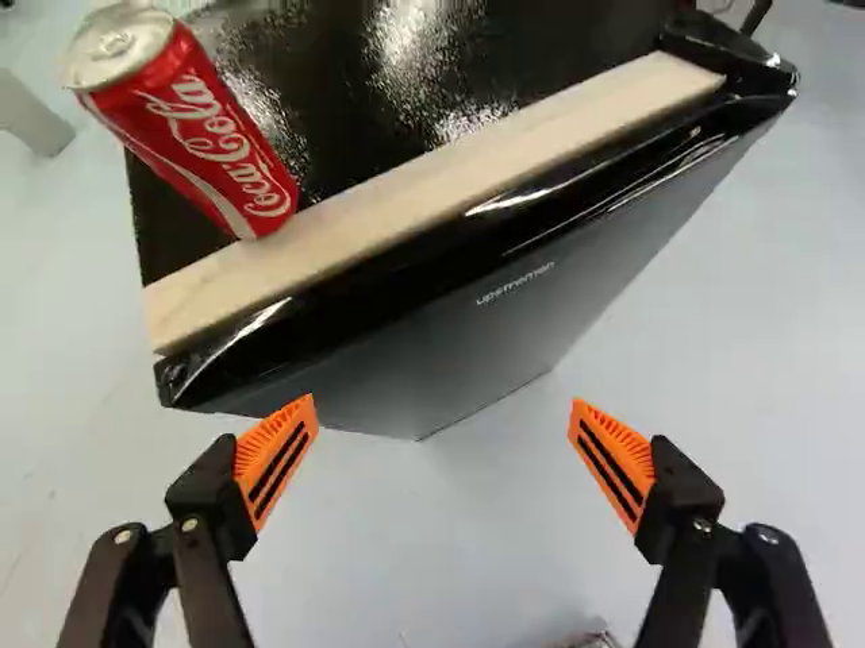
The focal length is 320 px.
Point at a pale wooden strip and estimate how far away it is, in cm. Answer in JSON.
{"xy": [434, 174], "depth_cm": 22.5}
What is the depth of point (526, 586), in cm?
79.6
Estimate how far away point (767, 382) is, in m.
0.902
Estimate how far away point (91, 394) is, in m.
1.083
